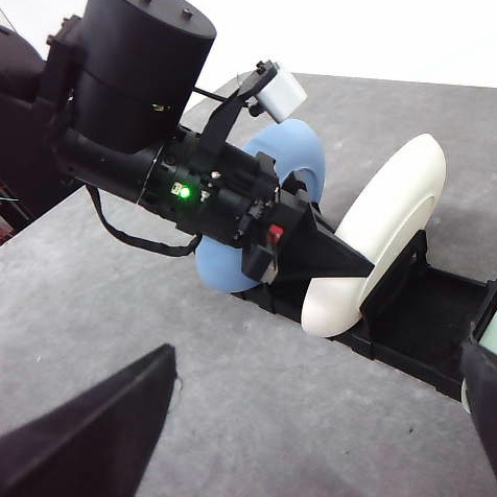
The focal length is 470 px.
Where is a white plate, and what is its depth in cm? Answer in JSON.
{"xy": [377, 236], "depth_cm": 33.6}
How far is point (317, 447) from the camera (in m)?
0.41
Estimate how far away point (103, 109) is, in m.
0.27
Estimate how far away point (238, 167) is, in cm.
30.8
